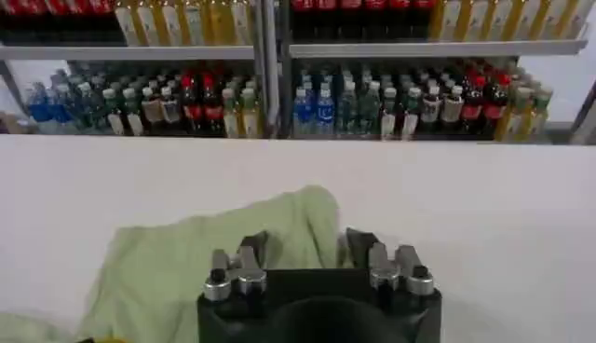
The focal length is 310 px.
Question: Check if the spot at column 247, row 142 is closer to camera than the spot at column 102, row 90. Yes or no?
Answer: yes

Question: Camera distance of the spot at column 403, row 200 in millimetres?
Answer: 261

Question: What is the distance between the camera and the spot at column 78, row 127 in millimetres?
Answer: 1141

